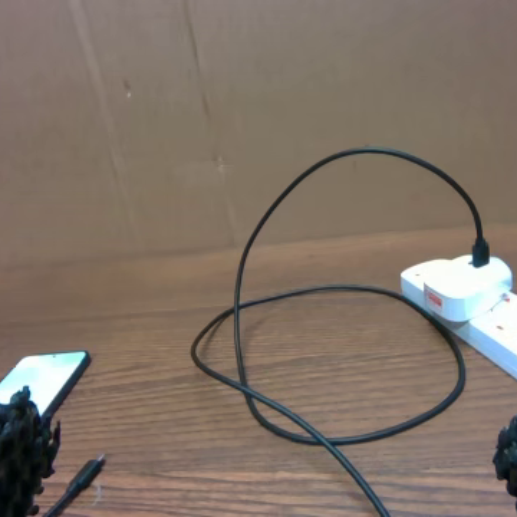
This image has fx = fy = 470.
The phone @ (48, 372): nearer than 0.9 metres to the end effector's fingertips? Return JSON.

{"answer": true}

